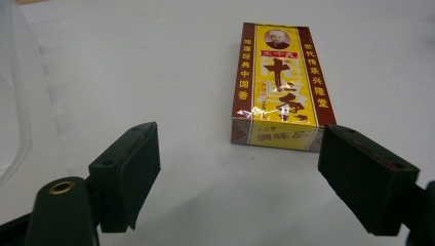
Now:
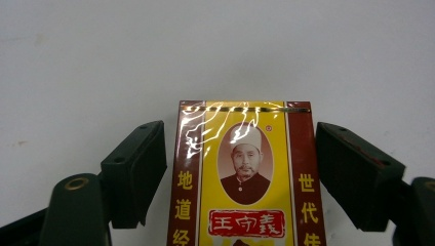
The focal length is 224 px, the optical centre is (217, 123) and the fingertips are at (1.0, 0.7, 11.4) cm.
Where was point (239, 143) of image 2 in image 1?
[273, 34]
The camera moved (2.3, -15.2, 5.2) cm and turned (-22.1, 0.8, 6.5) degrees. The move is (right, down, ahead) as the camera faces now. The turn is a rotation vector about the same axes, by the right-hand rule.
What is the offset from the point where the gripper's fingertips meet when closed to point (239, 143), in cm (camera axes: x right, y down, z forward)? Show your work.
Match in image 1: (273, 34)
Lens distortion: small
Without the rotation = (273, 34) rotated by (22.1, -0.8, -6.5) degrees = (266, -99)
Parallax in y = -99 - 143 = -242 px
Pixels from centre = -99 - 123 = -222 px
Depth = (focal length · move down - pixels from centre · move ahead) / parallax = (224 · (-15.2) - (-222) · 5.2) / (-242) = (-3404.8 - (-1154.4)) / (-242) = -2250.4 / (-242) = 9.3 cm
Right of the camera = (x - centre x) · depth / focal length = (239 - 217) · 9.3 / 224 = 0.9 cm
Down from the camera = (y - centre y) · depth / focal length = (143 - 123) · 9.3 / 224 = 0.8 cm
Offset = (right, down, depth) - fingertips = (0.9, 0.8, 9.3) - (1.0, 0.7, 11.4) = (-0.1, 0.1, -2.1) cm
Between the fingers? yes
